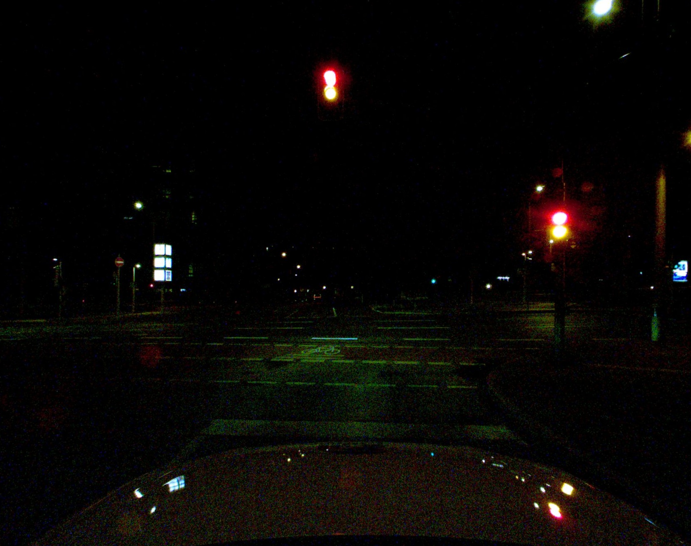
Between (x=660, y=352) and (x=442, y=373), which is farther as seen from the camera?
(x=660, y=352)

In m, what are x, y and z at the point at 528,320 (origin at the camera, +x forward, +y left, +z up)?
(18.87, -8.48, -2.17)

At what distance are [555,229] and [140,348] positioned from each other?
10.7m

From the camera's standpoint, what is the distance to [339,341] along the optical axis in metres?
12.5

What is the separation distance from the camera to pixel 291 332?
15106mm

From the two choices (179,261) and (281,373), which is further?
(179,261)

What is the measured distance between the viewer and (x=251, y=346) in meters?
11.4

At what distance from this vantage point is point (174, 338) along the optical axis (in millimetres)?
13450

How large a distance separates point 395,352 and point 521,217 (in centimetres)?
4381

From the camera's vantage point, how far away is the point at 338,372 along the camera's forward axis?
7.65m

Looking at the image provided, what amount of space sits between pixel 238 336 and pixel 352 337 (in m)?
3.92

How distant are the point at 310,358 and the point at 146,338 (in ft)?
23.9

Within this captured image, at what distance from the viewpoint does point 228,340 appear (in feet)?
42.0

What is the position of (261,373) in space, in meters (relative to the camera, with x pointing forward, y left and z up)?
(7.61, 1.58, -1.87)

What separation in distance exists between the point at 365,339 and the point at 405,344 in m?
1.73

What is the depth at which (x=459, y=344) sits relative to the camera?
1196 centimetres

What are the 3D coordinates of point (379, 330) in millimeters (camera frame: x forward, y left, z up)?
(15634, -1312, -2199)

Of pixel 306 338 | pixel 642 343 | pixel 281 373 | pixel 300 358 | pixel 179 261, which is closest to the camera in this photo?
pixel 281 373

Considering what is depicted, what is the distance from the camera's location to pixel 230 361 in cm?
890

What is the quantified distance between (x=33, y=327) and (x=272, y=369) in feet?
67.9

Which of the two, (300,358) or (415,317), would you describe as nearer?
(300,358)

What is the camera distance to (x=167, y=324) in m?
20.9

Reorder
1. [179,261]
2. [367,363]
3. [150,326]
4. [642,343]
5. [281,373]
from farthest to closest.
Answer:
1. [179,261]
2. [150,326]
3. [642,343]
4. [367,363]
5. [281,373]
